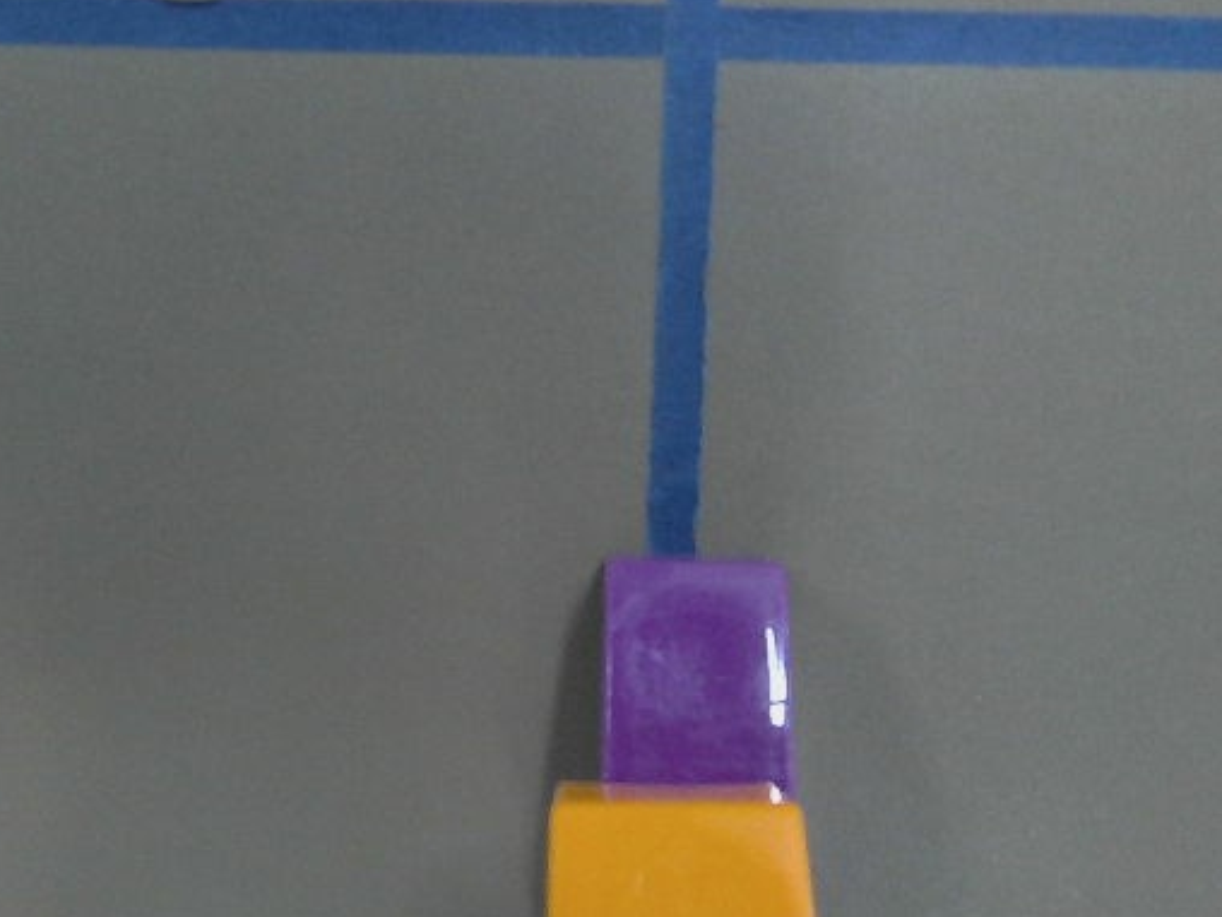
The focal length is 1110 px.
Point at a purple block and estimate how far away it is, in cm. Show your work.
Position in the image: (698, 689)
Endpoints: (607, 677), (785, 677)
Size in the image = 785 - 607 = 178 px
Real size ~ 3.0 cm
Depth = focal length * real size / size in the image = 1110 * 3.0 / 178 = 18.7 cm
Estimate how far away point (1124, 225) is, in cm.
20.9
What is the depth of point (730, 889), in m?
0.14
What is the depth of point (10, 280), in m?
0.21
